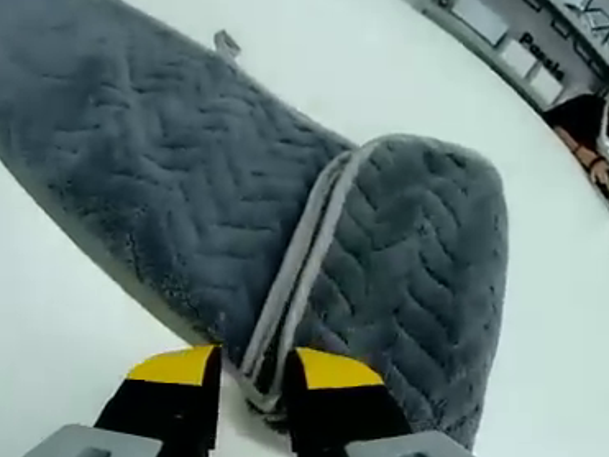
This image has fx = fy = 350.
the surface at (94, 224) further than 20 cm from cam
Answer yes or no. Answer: no
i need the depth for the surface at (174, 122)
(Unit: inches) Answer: 7.2
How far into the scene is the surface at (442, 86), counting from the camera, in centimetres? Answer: 46.3
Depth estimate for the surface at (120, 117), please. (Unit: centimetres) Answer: 16.5
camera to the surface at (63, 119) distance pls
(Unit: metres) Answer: 0.148
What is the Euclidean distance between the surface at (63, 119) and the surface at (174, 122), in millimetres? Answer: 66
